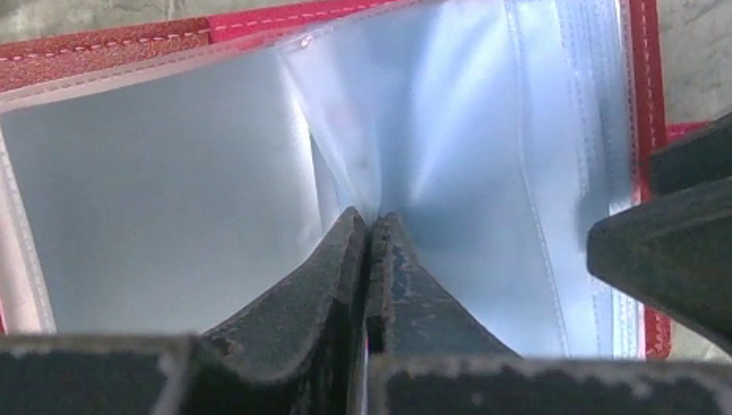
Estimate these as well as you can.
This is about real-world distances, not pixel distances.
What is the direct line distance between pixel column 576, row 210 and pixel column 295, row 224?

2.5 inches.

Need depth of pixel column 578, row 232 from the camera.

6.2 inches.

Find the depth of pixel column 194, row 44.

5.6 inches.

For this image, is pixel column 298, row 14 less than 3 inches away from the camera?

No.

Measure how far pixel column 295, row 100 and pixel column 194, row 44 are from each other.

1.0 inches.

